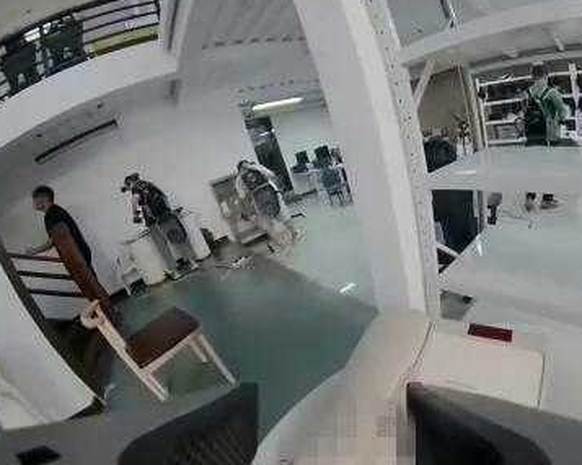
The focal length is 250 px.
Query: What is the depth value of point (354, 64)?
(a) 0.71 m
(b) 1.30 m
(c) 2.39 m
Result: (a) 0.71 m
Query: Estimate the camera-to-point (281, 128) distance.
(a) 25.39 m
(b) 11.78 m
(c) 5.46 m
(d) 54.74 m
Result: (c) 5.46 m
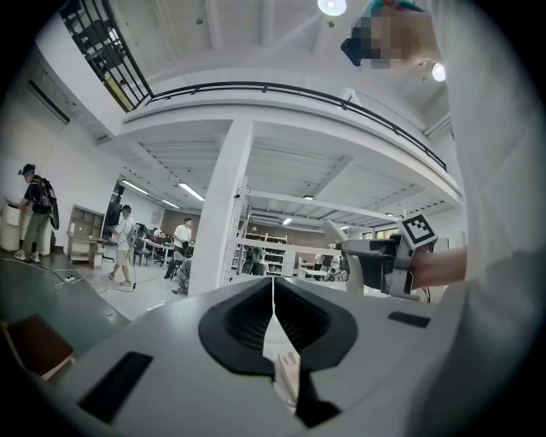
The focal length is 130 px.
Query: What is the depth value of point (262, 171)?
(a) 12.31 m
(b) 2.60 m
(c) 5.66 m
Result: (b) 2.60 m
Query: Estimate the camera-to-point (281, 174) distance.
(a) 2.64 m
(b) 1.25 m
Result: (a) 2.64 m
